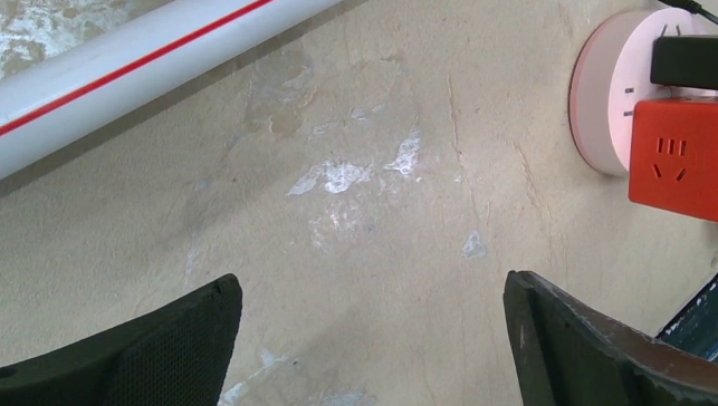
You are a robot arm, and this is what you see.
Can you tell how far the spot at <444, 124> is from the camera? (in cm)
24.3 centimeters
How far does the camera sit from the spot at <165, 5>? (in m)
0.170 meters
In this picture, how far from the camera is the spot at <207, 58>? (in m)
0.172 meters
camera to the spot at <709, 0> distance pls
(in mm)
305 millimeters
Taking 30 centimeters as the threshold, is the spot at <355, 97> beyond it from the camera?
Nope
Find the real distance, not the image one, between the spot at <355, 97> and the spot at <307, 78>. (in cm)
2.4 centimeters
